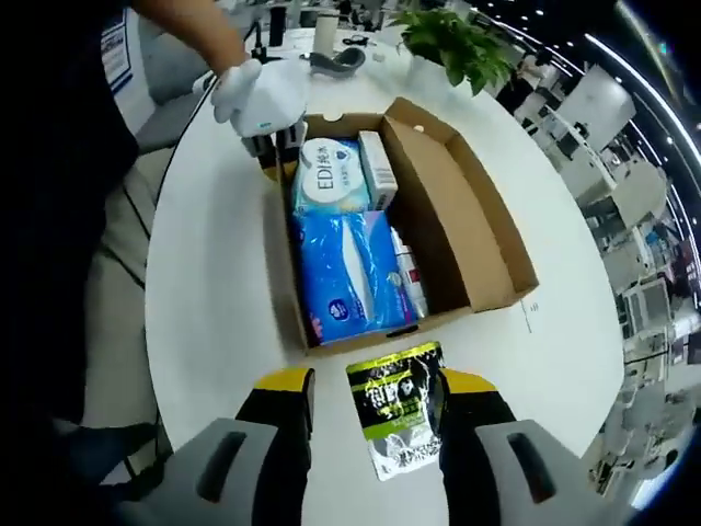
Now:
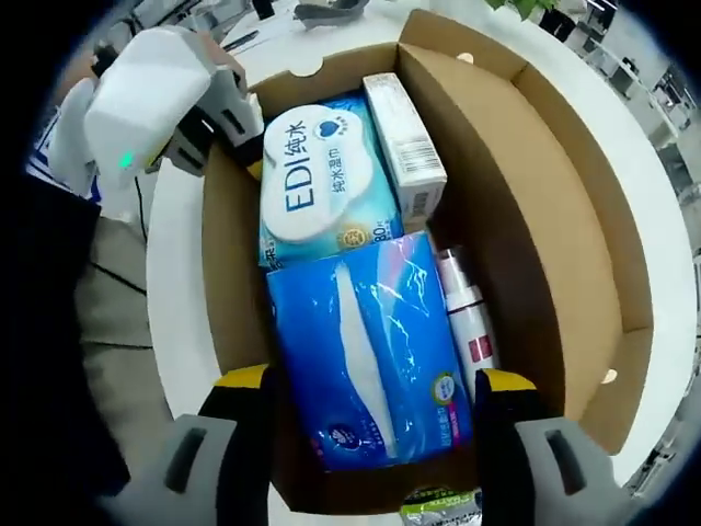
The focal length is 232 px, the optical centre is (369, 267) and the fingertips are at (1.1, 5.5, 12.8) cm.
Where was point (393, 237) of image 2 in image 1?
[368, 213]
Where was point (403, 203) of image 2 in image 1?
[374, 198]
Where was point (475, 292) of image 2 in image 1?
[408, 248]
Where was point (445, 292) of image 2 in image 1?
[393, 245]
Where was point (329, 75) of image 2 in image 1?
[342, 124]
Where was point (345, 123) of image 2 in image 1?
[349, 154]
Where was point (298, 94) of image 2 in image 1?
[323, 130]
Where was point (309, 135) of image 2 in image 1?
[330, 155]
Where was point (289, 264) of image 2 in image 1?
[313, 214]
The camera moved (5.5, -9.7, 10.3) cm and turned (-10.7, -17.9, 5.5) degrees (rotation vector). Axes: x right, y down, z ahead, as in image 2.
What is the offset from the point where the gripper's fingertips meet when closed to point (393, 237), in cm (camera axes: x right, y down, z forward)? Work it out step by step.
Same point in image 1: (368, 213)
Lens distortion: small
Corrected for the turn = (368, 213) rotated by (10.7, 17.9, -5.5) degrees = (437, 157)
Disparity in y = 157 - 237 = -80 px
Pixels from centre = 157 - 267 = -110 px
Depth = (focal length × move down - pixels from centre × move ahead) / disparity = (232 × (-9.7) - (-110) × 10.3) / (-80) = (-2250.4 - (-1133)) / (-80) = -1117.4 / (-80) = 14.0 cm
Right of the camera = (x - centre x) × depth / focal length = (393 - 369) × 14.0 / 232 = 1.4 cm
Down from the camera = (y - centre y) × depth / focal length = (237 - 267) × 14.0 / 232 = -1.8 cm
Offset = (right, down, depth) - fingertips = (1.4, -1.8, 14.0) - (1.1, 5.5, 12.8) = (0.3, -7.3, 1.2) cm
Would closing now pinch that exact spot? no
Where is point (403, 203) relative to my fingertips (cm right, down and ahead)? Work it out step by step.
Same point in image 1: (374, 198)
Lens distortion: small
Corrected for the turn = (374, 198) rotated by (10.7, 17.9, -5.5) degrees = (443, 138)
Disparity in y = 138 - 203 = -65 px
Pixels from centre = 138 - 267 = -129 px
Depth = (focal length × move down - pixels from centre × move ahead) / disparity = (232 × (-9.7) - (-129) × 10.3) / (-65) = (-2250.4 - (-1328.7)) / (-65) = -921.7 / (-65) = 14.2 cm
Right of the camera ≈ 2.2 cm
Down from the camera ≈ -4.1 cm
Offset = (right, down, depth) - fingertips = (2.2, -4.1, 14.2) - (1.1, 5.5, 12.8) = (1.1, -9.6, 1.4) cm
Would closing now pinch that exact spot? no
